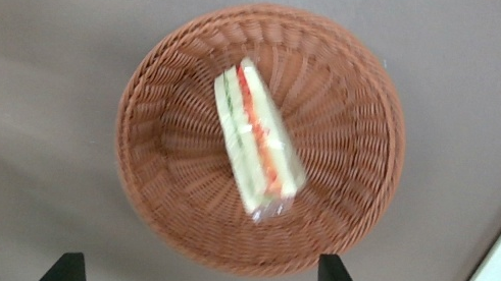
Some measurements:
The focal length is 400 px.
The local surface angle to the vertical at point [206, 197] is 89°.
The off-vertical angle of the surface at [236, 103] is 39°.
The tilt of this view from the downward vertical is 18°.
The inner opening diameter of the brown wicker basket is 27.5 centimeters.
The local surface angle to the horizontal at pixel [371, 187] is 61°.
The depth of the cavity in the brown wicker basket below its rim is 4.4 centimeters.
